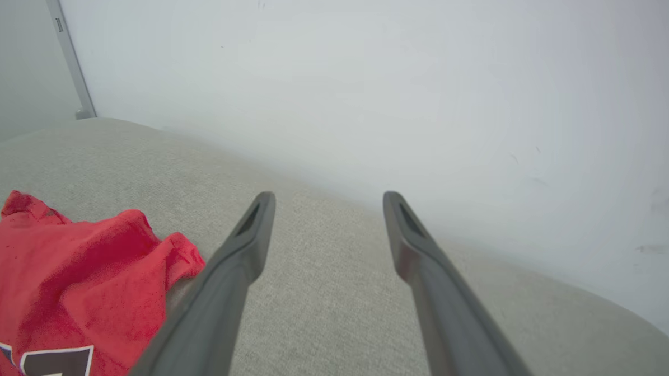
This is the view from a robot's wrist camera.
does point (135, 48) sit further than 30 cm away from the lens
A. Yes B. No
A

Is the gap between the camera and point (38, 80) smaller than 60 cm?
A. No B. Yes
A

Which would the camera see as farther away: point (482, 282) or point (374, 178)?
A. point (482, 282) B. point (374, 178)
B

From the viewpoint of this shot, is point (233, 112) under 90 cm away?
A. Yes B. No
A

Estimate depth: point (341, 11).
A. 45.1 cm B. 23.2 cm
A

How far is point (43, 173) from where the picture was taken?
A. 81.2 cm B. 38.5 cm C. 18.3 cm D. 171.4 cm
B

